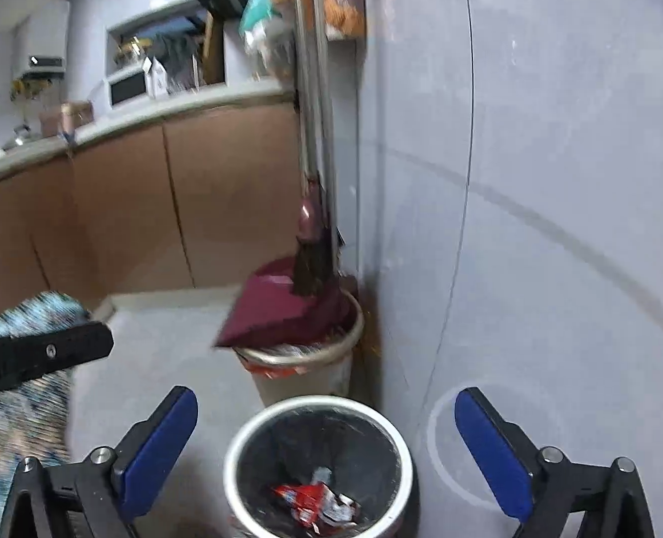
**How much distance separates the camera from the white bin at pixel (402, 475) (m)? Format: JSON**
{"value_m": 0.319}

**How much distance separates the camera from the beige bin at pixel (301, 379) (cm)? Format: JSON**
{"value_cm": 54.3}

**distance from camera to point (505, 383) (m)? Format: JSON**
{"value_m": 0.176}

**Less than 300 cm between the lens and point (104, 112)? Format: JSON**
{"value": true}

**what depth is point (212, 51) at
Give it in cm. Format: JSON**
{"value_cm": 112.5}

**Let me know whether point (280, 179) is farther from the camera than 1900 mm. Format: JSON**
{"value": false}

